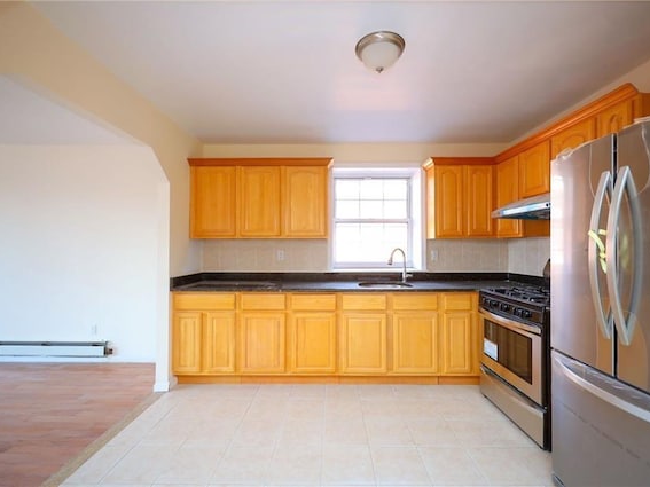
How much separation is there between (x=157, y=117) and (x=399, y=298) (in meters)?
2.68

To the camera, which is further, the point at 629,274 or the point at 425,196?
the point at 425,196

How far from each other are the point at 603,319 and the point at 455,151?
272cm

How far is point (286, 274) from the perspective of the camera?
145 inches

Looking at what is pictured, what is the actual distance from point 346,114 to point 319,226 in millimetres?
1138

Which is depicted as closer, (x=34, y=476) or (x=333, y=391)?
(x=34, y=476)

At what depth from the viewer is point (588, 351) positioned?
147cm

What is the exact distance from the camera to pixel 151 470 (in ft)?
6.13

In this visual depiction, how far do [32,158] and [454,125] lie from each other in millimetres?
4650

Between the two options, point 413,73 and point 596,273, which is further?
point 413,73

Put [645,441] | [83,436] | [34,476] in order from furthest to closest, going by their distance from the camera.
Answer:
[83,436], [34,476], [645,441]

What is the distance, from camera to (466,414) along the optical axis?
2512 mm

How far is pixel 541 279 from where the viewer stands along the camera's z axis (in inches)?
122

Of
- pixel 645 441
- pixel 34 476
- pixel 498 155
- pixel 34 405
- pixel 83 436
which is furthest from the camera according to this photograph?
pixel 498 155

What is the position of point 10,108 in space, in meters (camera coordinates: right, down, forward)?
(-2.55, -1.10, 2.65)

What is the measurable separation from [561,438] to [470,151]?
9.53 feet

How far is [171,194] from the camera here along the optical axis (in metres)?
3.04

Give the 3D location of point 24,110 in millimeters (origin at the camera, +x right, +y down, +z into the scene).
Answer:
(-2481, -1099, 2690)

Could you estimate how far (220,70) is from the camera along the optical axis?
2177 millimetres

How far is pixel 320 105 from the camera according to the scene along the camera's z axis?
2705 mm

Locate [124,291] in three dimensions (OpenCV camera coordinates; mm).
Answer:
(-2288, 548, 3714)

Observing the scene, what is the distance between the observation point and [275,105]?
8.86ft

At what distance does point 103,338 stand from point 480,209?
4.38 metres
